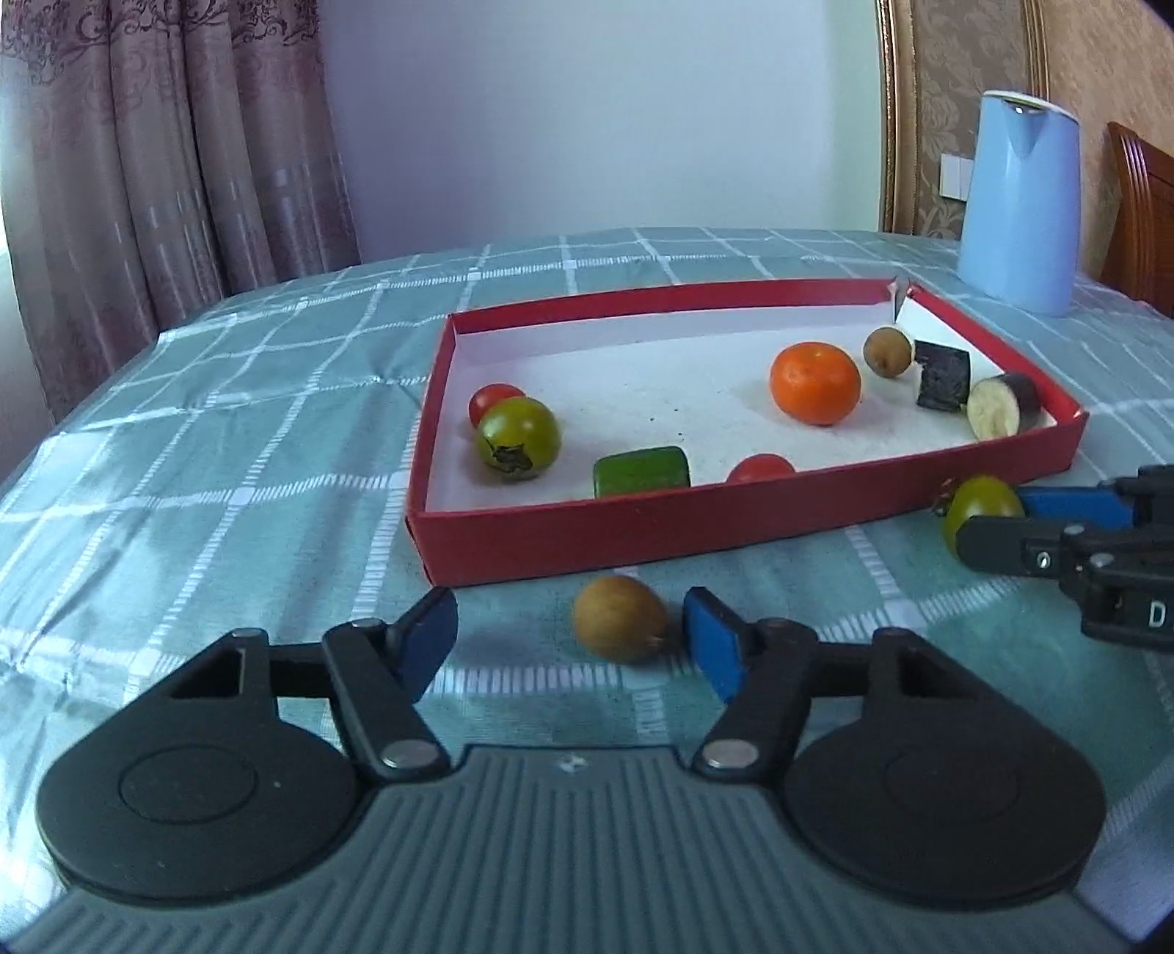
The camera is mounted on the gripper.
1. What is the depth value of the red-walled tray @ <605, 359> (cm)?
31.4 cm
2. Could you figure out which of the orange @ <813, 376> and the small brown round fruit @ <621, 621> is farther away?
the orange
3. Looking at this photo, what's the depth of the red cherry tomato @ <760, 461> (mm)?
187 mm
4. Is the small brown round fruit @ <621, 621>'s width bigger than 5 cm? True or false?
false
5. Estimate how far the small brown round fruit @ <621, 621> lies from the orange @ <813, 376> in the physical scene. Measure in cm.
15.5 cm
